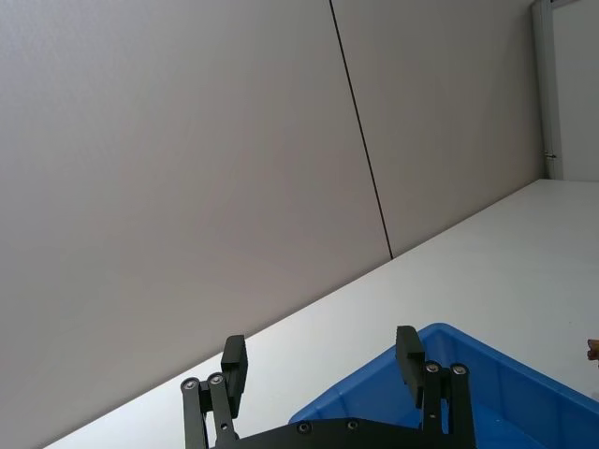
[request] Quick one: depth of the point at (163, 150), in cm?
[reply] 46.3 centimeters
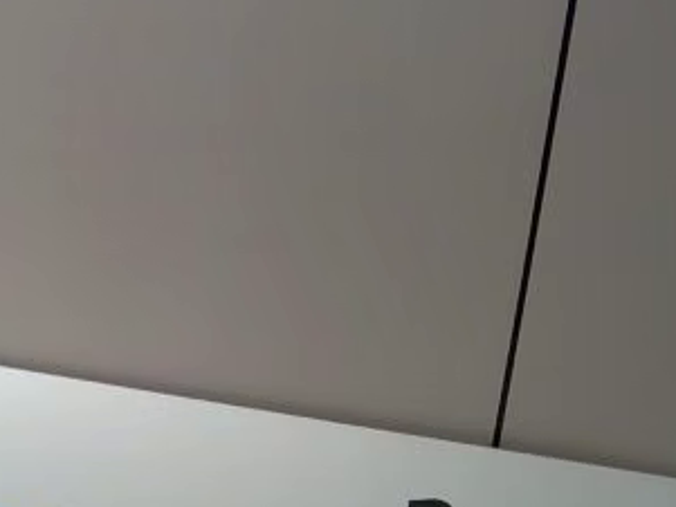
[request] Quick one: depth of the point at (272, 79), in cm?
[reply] 53.8 centimeters
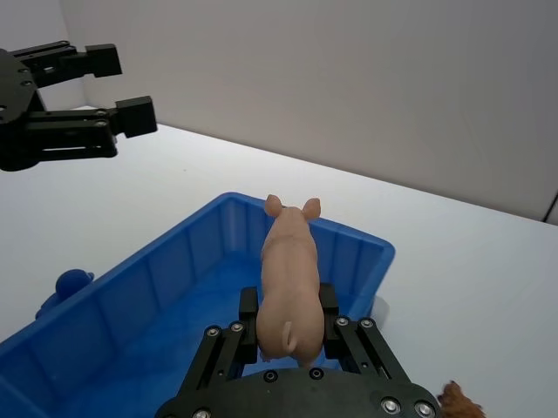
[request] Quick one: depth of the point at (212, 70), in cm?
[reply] 60.9 centimeters
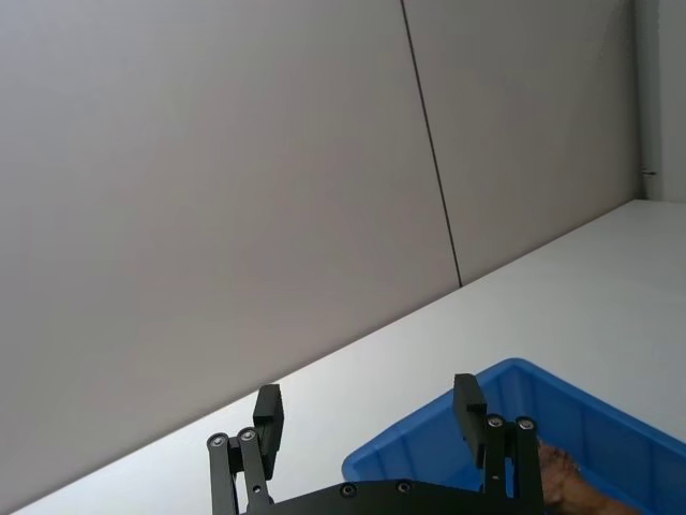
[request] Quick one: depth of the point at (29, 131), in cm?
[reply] 39.4 centimeters
